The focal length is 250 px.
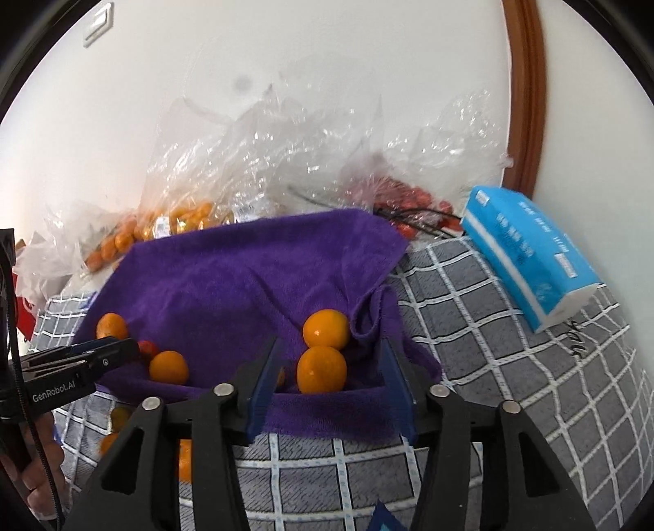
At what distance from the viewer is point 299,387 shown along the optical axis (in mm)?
145

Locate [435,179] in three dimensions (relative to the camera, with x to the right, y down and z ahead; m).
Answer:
(0.146, -0.140, 0.317)

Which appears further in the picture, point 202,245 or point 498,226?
point 202,245

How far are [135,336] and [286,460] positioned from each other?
20.2 cm

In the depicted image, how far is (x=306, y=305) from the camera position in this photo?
0.715ft

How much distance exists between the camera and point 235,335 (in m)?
0.201

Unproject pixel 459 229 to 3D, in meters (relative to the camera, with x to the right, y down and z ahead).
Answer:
(0.158, -0.061, 0.281)

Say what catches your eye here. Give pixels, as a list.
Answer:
- plain white wall [284,58]

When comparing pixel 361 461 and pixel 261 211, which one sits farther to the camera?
pixel 261 211

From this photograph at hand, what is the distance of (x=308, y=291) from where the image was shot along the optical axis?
0.755 ft

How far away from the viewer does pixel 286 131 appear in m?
0.244

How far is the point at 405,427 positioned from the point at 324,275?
183 mm

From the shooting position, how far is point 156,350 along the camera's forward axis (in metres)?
0.179

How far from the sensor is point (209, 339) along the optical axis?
0.200 m

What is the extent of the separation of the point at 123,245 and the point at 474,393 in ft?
1.756

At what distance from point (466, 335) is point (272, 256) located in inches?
8.34

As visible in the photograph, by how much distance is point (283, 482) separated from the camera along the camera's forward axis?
116mm

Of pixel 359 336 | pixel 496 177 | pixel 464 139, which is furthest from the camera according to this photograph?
pixel 496 177
